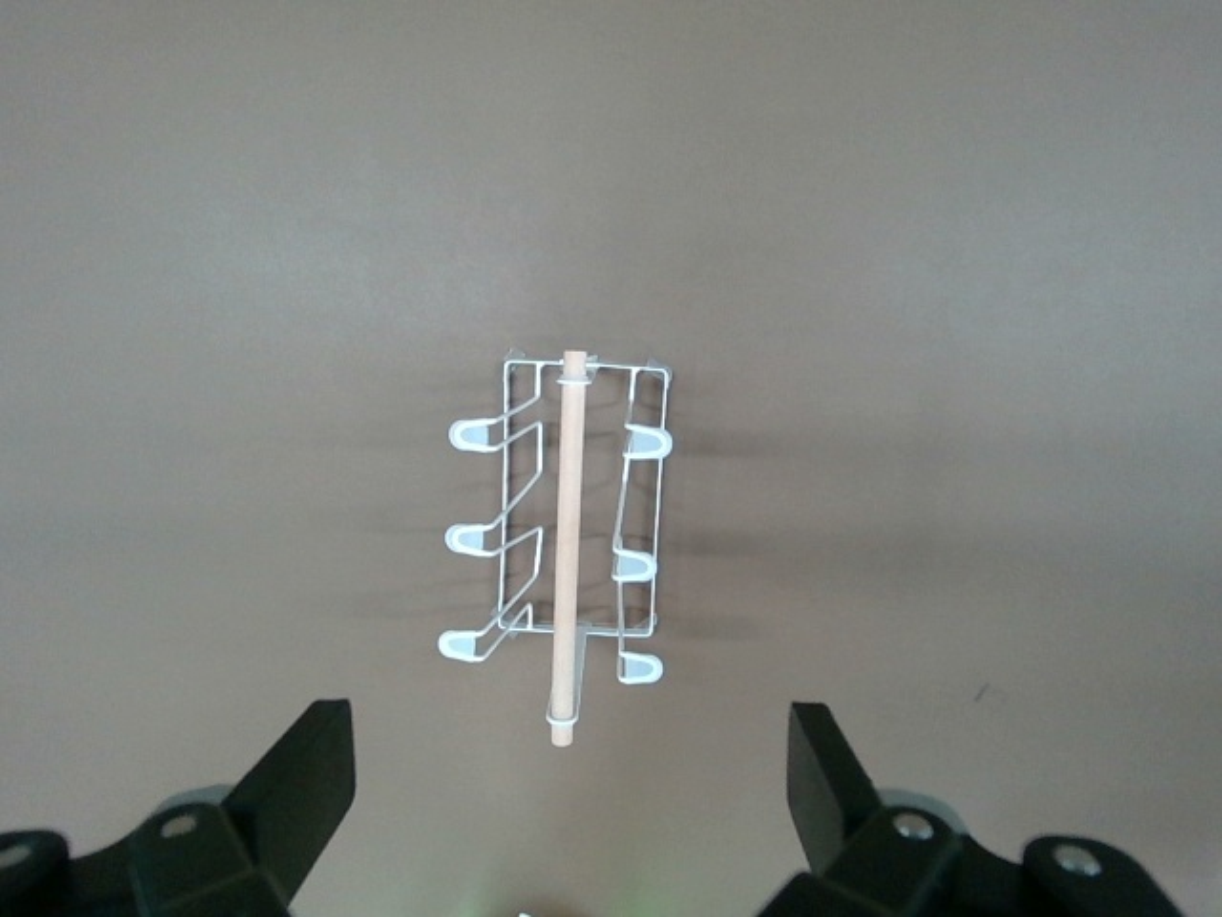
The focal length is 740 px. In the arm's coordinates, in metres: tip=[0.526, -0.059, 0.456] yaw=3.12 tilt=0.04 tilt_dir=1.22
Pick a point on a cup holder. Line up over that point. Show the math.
Cup holder: pixel (634, 566)
Going straight down, the gripper lands at: (612, 471)
Error right in the picture: about 0.017 m
Error up in the picture: about -0.042 m
Picture right, in the arm's axes = (cos(yaw), sin(yaw)) = (cos(3.12), sin(3.12)) = (-1.000, 0.022)
Picture up, in the arm's axes = (-sin(yaw), cos(yaw)) = (-0.022, -1.000)
Move = error right * picture right + error up * picture up = 0.017 * (-1.000, 0.022) + (-0.042) * (-0.022, -1.000) = (-0.016, 0.042) m
New position = tip + move = (0.526, -0.059) + (-0.016, 0.042) = (0.510, -0.017) m
Distance to move = sqrt((-0.016)^2 + 0.042^2) = 0.045 m
Lined up before moving (within 0.02 m)? 0.045 >= 0.02, so no
